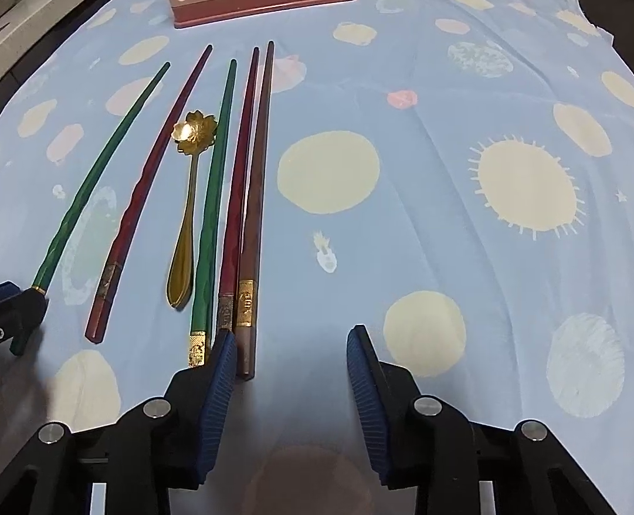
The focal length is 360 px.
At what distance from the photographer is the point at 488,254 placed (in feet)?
0.490

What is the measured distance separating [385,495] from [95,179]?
22.7cm

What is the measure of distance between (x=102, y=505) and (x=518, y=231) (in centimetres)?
22.1

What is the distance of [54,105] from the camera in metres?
0.250

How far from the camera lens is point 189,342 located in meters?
0.140

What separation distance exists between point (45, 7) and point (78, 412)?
22.05 inches

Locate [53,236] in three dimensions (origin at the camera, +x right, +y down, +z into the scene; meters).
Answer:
(-0.156, -0.012, 0.174)

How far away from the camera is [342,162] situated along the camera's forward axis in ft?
0.592

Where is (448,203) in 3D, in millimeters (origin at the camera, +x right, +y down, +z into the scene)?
(62, -25, 164)

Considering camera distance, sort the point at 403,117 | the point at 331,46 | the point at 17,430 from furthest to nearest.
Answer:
the point at 331,46 > the point at 403,117 > the point at 17,430

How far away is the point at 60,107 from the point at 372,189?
0.284 metres

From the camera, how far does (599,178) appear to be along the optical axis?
6.54 inches

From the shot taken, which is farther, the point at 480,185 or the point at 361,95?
the point at 361,95

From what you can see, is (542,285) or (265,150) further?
(265,150)

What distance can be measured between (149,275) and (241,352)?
0.061 m

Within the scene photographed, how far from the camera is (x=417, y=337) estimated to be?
13.5 centimetres

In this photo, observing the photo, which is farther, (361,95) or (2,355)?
(361,95)

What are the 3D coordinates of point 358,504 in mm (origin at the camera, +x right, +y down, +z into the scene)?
(16, 87, 107)

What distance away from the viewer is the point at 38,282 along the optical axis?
0.160 metres

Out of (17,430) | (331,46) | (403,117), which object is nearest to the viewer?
(17,430)

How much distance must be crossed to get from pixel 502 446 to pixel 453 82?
0.216 meters

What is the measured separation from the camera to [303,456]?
117 mm

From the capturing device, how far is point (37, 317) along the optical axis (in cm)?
14.1
